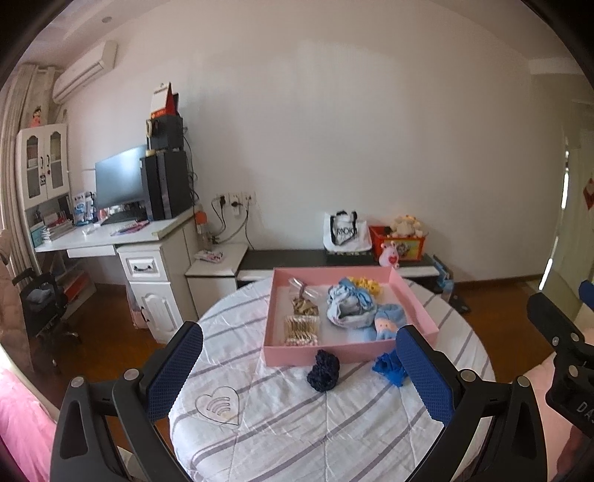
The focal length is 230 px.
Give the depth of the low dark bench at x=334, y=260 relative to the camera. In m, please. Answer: 1.612m
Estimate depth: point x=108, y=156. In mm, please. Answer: 1619mm
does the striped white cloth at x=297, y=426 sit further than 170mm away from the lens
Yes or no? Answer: Yes
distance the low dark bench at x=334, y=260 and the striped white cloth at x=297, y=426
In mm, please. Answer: 1333mm
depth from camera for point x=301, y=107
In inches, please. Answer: 55.5in
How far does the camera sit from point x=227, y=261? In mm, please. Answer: 1642mm
